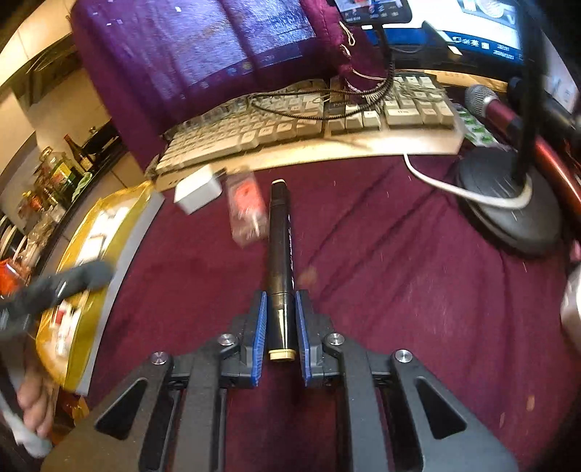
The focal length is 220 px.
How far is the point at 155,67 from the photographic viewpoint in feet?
0.765

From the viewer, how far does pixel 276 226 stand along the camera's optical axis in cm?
15.3

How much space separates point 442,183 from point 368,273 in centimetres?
8.8

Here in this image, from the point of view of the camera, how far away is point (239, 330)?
0.087 metres

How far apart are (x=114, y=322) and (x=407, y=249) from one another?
0.271 meters

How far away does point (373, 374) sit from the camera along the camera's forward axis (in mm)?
63

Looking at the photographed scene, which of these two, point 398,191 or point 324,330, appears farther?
point 398,191

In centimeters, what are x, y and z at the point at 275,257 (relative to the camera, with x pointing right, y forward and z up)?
(-0.3, 13.6, -1.1)

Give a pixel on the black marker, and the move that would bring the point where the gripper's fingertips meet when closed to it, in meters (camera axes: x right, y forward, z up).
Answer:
[280,254], offset (-0.001, 0.009, 0.027)

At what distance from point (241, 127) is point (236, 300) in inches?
8.75

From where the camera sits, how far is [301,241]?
0.504 ft

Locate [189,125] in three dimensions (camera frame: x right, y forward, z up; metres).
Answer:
(-0.156, 0.327, 0.196)

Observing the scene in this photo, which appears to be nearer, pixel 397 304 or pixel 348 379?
pixel 348 379

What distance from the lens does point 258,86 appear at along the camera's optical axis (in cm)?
26.3

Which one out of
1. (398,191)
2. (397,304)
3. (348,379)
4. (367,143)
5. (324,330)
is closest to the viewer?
(348,379)

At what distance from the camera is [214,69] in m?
0.243

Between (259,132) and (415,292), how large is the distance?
227 millimetres

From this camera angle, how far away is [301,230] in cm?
16.0
